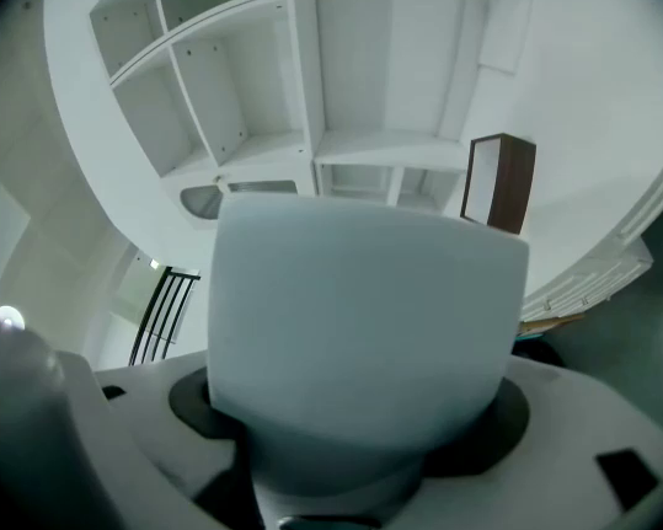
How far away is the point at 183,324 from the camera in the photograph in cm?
176.2

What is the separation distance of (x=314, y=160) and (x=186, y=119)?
2.232 feet

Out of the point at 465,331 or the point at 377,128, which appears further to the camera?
the point at 377,128

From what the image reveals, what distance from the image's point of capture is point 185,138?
0.613 m

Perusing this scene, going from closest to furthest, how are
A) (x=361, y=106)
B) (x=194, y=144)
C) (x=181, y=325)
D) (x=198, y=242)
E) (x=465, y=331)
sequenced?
(x=465, y=331) < (x=361, y=106) < (x=194, y=144) < (x=198, y=242) < (x=181, y=325)

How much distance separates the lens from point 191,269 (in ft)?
7.431

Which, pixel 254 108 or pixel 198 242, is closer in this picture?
pixel 254 108

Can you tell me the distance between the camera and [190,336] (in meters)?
1.690

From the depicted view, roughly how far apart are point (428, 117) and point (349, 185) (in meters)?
0.438

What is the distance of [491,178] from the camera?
30.5 cm

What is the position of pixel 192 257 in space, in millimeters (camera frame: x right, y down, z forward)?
(-1503, -62, 1758)

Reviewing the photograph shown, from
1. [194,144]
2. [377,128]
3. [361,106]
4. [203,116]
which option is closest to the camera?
[203,116]

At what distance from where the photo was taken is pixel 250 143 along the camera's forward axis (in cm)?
59.9

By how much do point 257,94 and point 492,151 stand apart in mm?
756

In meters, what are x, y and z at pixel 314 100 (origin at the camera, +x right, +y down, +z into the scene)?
(-0.052, -0.460, 0.411)

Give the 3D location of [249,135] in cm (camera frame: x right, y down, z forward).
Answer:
(-34.9, -53.1, 63.9)

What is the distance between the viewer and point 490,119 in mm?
344

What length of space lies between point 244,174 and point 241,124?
0.266 m

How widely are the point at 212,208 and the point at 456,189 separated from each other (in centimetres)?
98.1

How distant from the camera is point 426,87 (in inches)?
16.59

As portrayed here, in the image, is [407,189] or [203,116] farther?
[407,189]

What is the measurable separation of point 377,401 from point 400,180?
58.3cm

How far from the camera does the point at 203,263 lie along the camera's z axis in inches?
72.59
